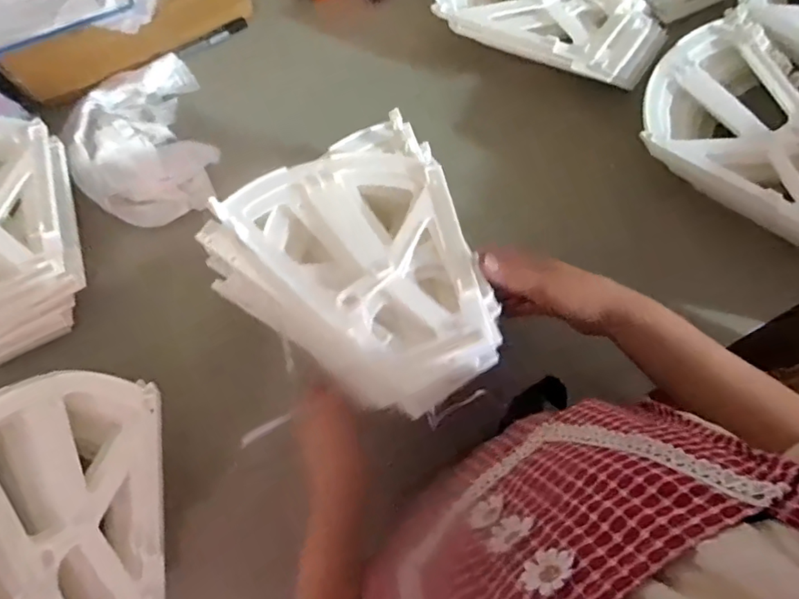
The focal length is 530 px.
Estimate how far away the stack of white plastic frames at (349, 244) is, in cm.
52.0
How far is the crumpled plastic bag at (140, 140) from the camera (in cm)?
66.3
